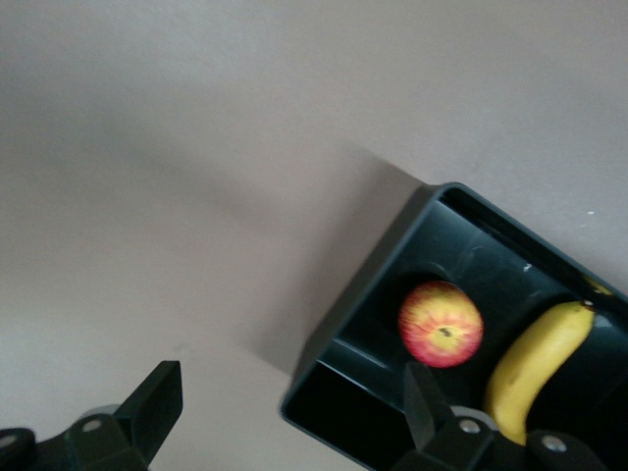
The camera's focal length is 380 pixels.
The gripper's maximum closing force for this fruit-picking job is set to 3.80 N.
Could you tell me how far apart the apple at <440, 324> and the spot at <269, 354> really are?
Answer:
Somewhere around 19.2cm.
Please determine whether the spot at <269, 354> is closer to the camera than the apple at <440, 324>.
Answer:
No
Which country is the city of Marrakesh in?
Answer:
Marrakesh is in Morocco.
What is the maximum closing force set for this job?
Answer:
The maximum closing force is set to 3.80 N.
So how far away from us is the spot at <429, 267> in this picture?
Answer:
38.3cm.
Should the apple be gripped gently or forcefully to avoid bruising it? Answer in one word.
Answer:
Gently
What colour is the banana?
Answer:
Yellow
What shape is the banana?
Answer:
Long and curved
